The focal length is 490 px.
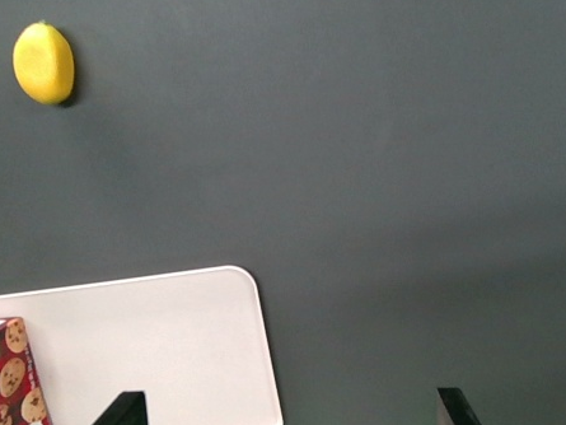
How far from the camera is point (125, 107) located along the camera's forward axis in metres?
0.596

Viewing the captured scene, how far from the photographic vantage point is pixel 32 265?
65.4 cm

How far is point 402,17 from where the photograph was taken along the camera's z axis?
1.772ft

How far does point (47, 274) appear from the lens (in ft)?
2.152

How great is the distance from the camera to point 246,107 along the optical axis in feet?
1.908

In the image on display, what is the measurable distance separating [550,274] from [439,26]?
1.079 ft

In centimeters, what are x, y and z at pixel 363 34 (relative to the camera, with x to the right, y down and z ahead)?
(9.0, -19.6, 54.9)

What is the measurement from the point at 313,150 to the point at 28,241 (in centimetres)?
37.8

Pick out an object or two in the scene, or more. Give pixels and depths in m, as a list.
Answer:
- box (0, 402): 0.637 m

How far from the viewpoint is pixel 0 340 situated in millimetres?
637

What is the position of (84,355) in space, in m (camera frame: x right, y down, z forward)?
(-0.267, 0.194, 0.680)

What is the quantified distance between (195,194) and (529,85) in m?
0.410

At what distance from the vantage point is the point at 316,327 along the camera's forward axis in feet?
2.082

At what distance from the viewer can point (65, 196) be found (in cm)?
62.9

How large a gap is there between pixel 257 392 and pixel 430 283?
10.99 inches

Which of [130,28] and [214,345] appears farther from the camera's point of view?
[214,345]
